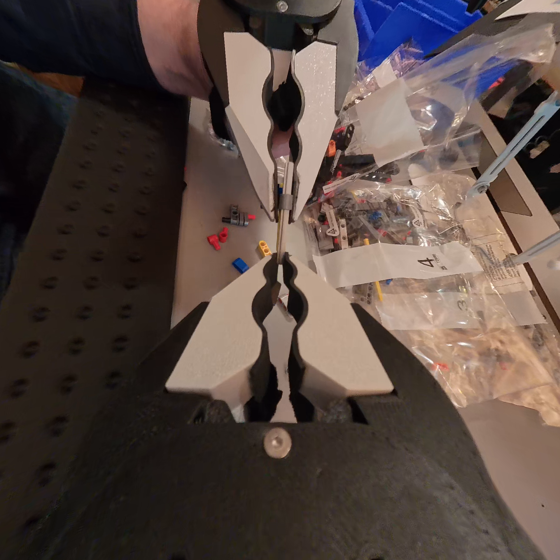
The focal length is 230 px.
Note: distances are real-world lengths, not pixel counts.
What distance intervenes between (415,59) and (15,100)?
24.43 inches

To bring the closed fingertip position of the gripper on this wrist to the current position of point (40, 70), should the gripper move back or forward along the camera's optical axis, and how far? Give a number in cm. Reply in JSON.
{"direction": "forward", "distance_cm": 8.7}

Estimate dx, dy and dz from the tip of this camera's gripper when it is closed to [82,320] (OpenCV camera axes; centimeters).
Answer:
(-13.0, 4.1, 0.2)

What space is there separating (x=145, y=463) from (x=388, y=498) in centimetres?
4.6

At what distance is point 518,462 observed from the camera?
9.09 inches

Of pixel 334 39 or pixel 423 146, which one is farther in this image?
pixel 423 146

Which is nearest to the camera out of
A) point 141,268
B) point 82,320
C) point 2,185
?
point 82,320

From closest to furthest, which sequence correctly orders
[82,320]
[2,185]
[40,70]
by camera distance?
1. [82,320]
2. [40,70]
3. [2,185]

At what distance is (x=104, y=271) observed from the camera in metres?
0.170

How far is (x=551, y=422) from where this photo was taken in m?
0.242

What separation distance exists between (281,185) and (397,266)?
16.1 centimetres

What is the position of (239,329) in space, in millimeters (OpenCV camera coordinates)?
(-14, 17, 82)

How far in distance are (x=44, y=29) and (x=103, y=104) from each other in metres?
0.060

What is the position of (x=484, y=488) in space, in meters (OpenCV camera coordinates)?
(0.041, 0.041, 0.047)

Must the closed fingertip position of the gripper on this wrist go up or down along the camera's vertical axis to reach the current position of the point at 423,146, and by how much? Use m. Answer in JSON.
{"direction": "up", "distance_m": 0.103}

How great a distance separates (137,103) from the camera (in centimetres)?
24.1

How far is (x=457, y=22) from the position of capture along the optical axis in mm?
537

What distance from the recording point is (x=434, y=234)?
27.1cm

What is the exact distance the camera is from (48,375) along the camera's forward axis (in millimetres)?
139

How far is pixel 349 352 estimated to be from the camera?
74mm

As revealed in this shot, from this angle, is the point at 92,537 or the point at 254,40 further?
the point at 254,40

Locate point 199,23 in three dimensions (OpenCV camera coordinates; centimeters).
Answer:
(-4.3, -13.8, 12.6)

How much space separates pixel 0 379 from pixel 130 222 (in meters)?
0.123

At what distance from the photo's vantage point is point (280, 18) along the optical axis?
131mm

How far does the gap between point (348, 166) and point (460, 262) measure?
6.27 inches

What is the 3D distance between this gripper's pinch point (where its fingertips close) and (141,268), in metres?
0.109

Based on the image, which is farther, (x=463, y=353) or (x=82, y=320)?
(x=463, y=353)
